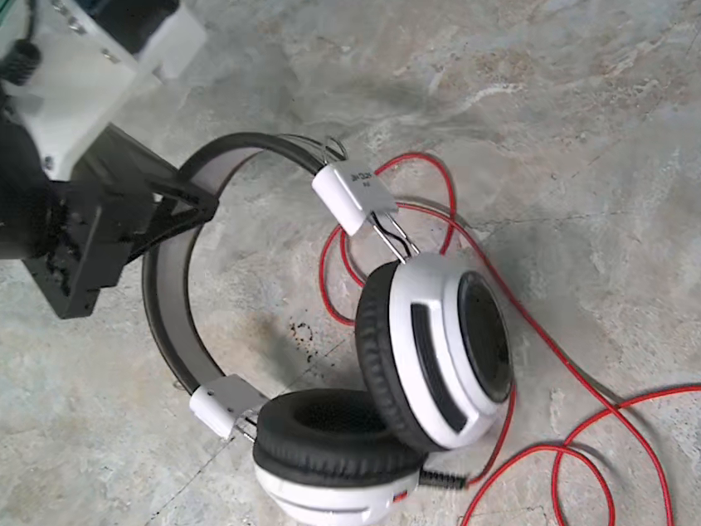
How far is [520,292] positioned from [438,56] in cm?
19.0

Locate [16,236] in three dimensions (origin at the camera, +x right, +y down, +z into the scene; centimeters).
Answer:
(-14.3, -1.0, 26.3)

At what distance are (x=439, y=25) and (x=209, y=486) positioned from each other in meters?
0.37

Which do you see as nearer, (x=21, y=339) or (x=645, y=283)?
(x=645, y=283)

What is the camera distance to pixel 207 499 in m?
0.40

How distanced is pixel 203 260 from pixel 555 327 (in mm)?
277

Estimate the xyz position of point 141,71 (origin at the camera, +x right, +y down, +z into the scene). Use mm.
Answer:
(-87, -75, 258)

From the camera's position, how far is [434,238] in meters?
0.40

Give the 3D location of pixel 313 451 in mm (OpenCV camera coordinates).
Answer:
(-17, 89, 276)

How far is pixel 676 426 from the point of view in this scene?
30.6 cm

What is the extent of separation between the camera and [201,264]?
1.529 feet

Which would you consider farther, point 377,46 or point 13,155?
point 377,46

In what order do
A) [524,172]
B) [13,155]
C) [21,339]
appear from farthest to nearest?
[21,339] → [524,172] → [13,155]

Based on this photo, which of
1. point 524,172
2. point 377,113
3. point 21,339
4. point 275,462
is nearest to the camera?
point 275,462

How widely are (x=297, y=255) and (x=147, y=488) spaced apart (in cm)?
19.6

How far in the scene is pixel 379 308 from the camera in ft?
0.86

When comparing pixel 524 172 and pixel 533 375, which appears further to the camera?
pixel 524 172

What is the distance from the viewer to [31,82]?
0.847 feet

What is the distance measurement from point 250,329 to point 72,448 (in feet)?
0.56

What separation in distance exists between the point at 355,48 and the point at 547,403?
30.4 centimetres

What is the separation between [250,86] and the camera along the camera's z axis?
0.50 m

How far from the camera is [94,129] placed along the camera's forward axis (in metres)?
0.26

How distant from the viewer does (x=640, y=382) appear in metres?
0.32
